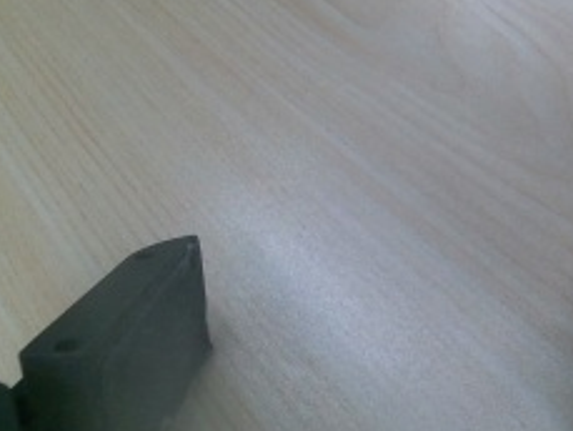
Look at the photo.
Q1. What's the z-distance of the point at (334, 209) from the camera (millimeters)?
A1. 117 millimeters

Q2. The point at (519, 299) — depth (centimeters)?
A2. 10 centimeters

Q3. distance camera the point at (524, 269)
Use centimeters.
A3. 10 centimeters

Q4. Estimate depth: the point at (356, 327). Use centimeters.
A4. 10 centimeters

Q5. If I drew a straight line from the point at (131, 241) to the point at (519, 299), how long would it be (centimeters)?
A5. 8 centimeters

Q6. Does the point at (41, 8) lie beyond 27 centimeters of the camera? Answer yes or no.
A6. no

